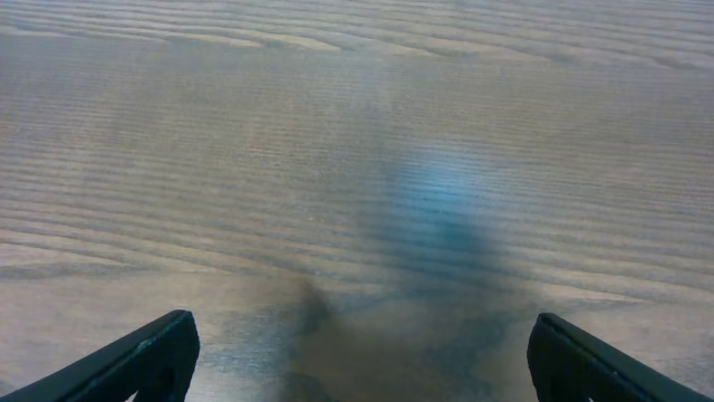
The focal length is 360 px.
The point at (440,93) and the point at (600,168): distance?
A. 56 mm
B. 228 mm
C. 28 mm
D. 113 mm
D
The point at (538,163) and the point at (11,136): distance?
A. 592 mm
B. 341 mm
B
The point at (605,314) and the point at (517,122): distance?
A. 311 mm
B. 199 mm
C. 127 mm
C
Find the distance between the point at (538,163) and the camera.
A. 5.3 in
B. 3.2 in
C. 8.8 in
C
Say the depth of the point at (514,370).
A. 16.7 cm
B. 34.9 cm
A
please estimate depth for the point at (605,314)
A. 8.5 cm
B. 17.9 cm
B
